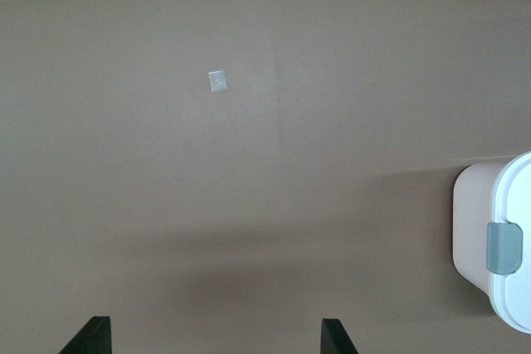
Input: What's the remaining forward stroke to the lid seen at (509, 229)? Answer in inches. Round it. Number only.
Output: 10
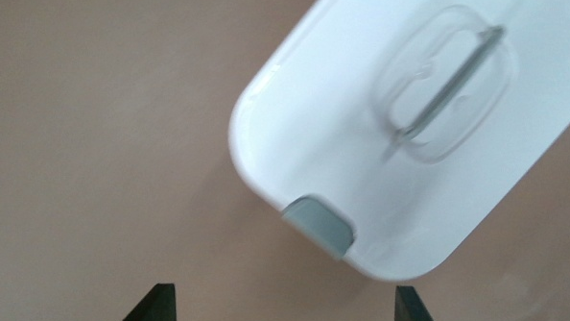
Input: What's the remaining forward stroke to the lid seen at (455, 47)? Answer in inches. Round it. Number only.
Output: 6
